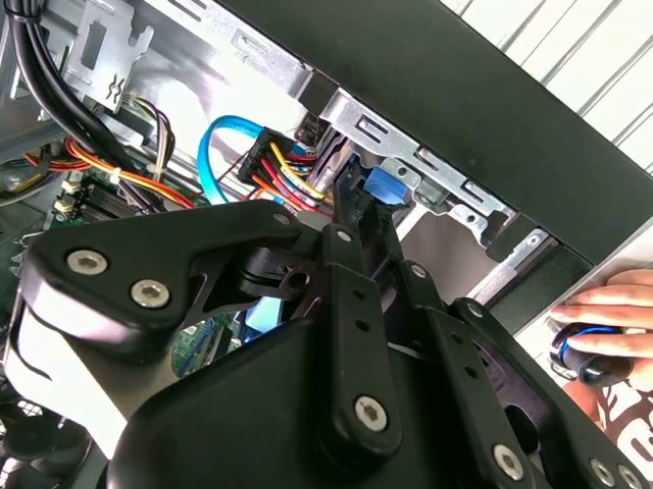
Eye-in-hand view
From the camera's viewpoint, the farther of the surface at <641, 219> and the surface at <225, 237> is the surface at <641, 219>.
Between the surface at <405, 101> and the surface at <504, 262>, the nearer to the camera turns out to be the surface at <405, 101>.
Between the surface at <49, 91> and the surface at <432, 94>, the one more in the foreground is the surface at <432, 94>.
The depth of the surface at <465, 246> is 22.4 centimetres.
